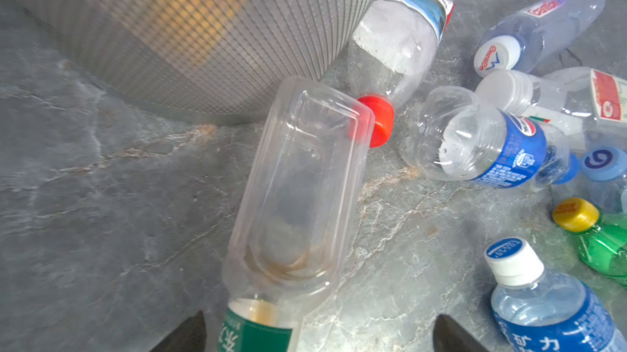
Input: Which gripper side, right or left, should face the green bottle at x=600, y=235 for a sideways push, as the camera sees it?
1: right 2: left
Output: 1
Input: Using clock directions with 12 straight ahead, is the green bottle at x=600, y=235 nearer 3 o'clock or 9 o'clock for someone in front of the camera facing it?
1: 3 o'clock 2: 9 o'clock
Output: 2
